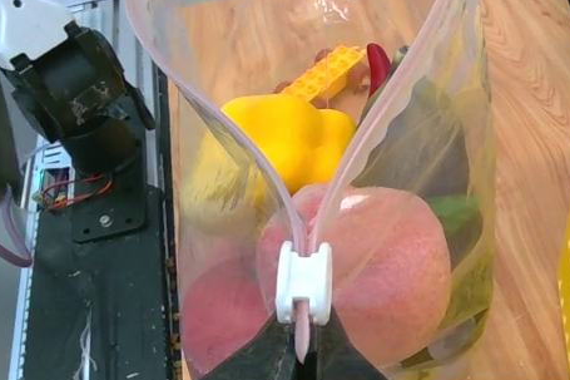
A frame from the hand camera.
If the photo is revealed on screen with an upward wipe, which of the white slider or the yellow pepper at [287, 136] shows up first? The white slider
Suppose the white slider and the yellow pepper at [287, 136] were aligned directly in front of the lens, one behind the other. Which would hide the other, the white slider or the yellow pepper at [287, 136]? The white slider
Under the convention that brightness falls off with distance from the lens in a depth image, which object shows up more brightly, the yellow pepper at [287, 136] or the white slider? The white slider
